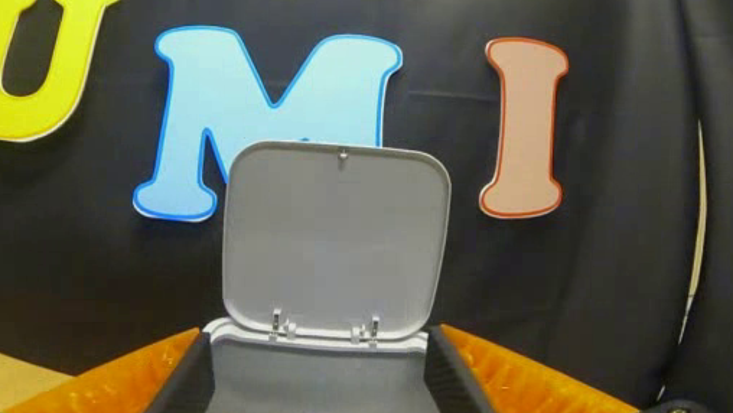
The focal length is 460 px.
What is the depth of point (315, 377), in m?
0.400
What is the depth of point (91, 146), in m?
0.622
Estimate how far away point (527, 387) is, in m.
0.103
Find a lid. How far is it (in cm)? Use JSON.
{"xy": [336, 210], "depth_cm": 39.9}
